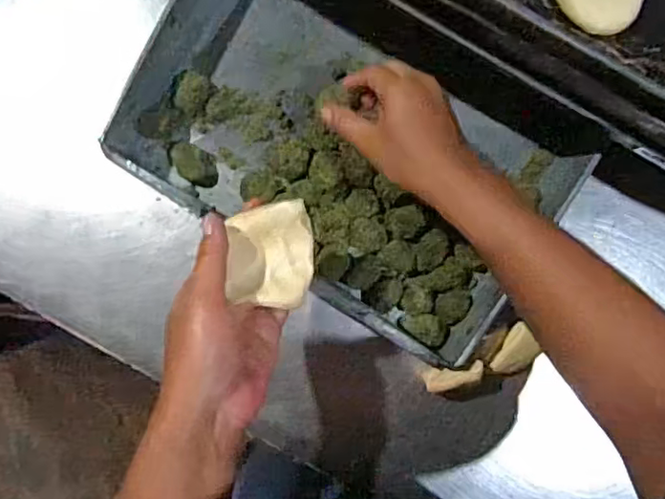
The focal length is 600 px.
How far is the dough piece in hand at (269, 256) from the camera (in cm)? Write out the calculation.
Opposite edges: (283, 200), (283, 313)
Real size ~ 7.9 cm
Size in pixels = 313 - 200 = 113 px
Distance = focal length * real size / size in pixels = 600 * 7.9 / 113 = 41.9 cm
